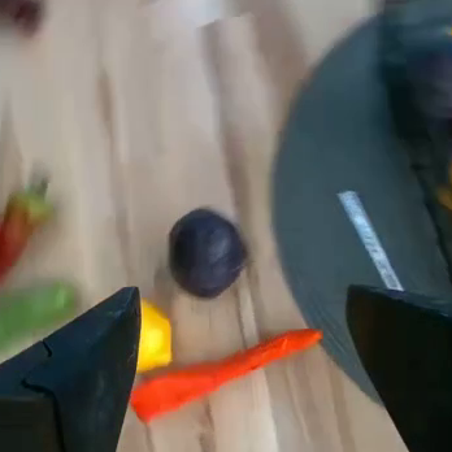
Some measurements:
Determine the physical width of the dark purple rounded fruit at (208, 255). Around 0.055 m.
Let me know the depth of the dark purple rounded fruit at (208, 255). Around 0.287 m.
